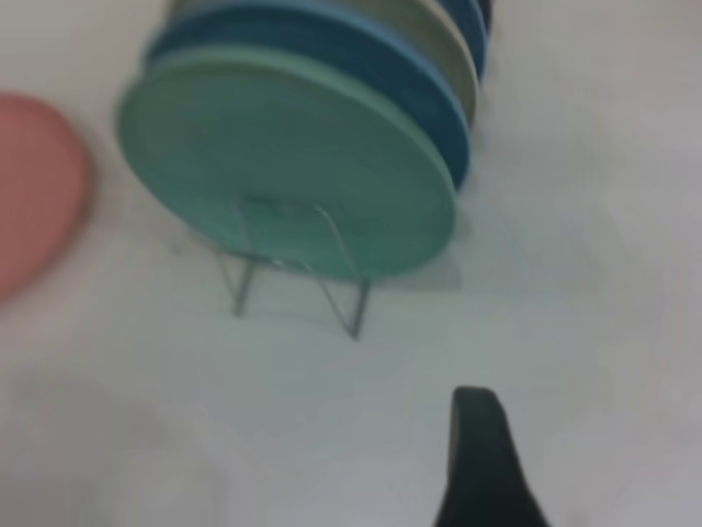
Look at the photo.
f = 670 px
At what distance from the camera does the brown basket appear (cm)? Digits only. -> Not in the image.
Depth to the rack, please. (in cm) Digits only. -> 45.3
